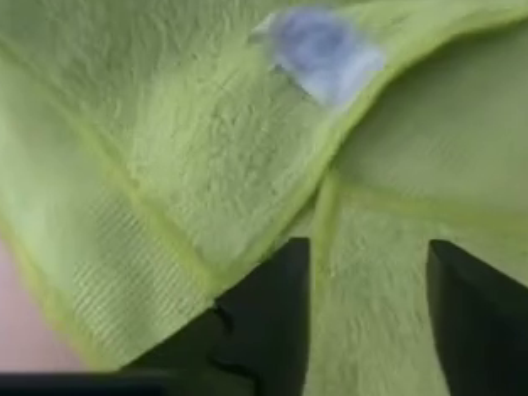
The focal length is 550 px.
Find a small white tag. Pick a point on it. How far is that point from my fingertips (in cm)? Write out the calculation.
Where the fingertips would meet: pixel (371, 262), depth ≈ 11.0 cm
Small white tag: pixel (316, 49), depth ≈ 15.0 cm
Ahead = object depth - fingertip depth = 15.0 - 11.0 = 4.0 cm
Right of the fingertips ≈ -1.1 cm
Down from the fingertips ≈ -5.1 cm
Total distance = √(ahead² + right² + down²) = √(4.0² + (-1.1)² + (-5.1)²) = 6.6 cm
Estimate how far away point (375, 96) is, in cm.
14.4
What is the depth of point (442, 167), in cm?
14.2
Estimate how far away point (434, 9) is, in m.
0.148
